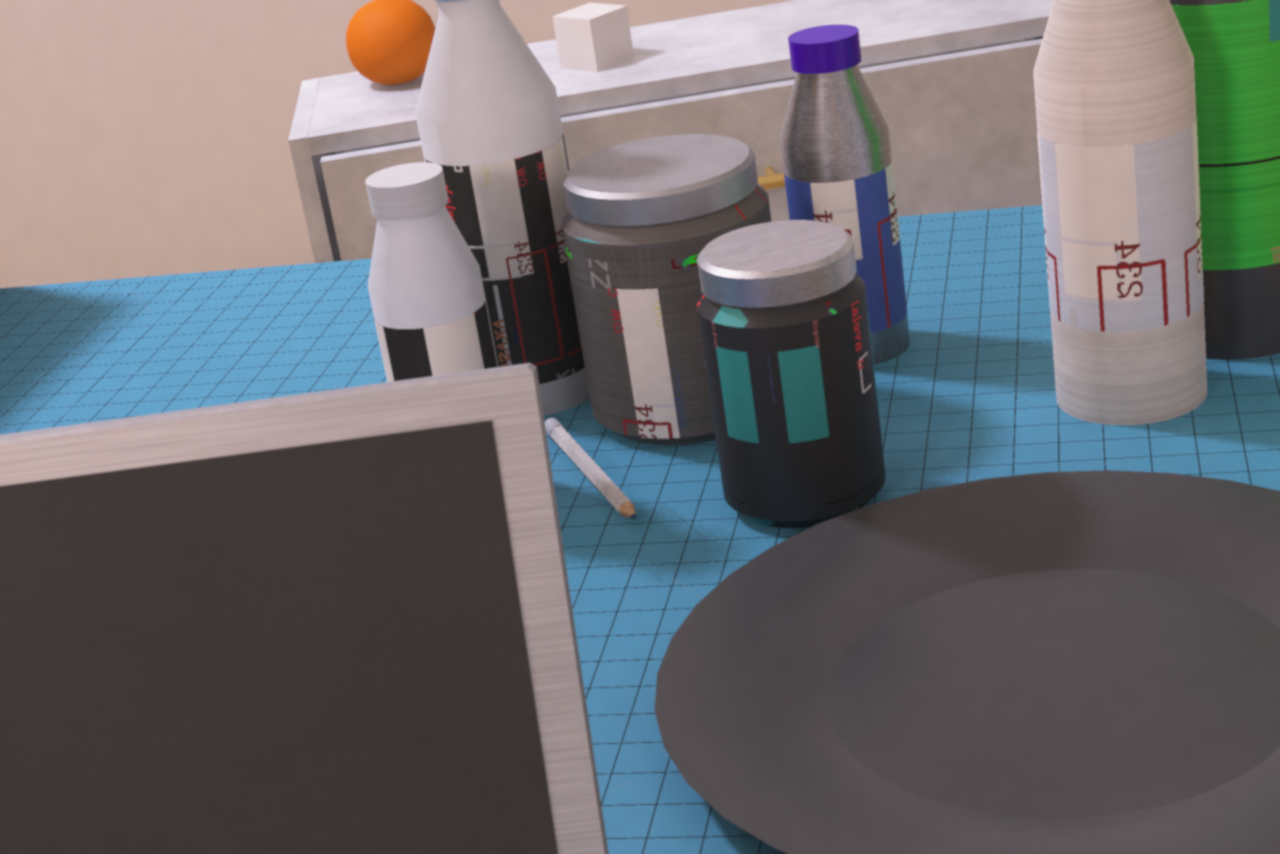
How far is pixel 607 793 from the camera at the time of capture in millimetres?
662

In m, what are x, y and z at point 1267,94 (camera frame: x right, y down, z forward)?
(0.247, -0.131, 0.845)

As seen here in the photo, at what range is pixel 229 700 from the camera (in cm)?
41.6

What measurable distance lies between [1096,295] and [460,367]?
0.815 ft

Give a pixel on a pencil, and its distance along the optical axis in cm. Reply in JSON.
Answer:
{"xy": [590, 468], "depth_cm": 86.8}

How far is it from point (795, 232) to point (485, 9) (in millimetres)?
182

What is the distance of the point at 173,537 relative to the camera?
0.411 m

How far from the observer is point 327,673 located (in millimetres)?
414

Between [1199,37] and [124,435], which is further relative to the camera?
[1199,37]

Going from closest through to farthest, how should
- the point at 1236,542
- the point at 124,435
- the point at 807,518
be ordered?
the point at 124,435, the point at 1236,542, the point at 807,518

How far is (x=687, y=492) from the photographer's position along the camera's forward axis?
2.789ft

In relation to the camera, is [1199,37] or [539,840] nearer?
[539,840]

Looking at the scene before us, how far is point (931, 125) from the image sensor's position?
5.638ft

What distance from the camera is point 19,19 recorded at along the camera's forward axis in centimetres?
372.8

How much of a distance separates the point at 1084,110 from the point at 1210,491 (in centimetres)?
15.2

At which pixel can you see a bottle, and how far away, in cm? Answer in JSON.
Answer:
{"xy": [846, 170], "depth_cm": 90.5}

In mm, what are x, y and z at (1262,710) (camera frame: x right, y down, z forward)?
(187, 85, 645)

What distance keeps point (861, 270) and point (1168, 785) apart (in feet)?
1.164

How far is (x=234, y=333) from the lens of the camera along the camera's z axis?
109.9 cm
